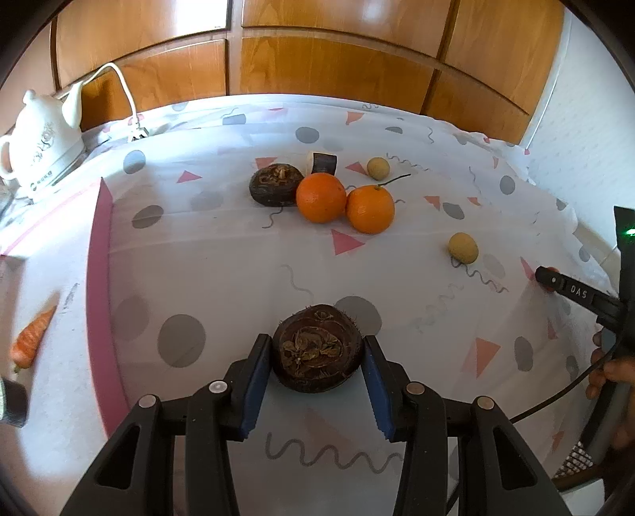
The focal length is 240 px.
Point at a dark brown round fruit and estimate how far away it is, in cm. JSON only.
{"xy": [316, 351], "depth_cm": 10.0}
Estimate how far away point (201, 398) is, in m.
0.066
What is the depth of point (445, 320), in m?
0.147
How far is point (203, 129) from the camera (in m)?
0.230
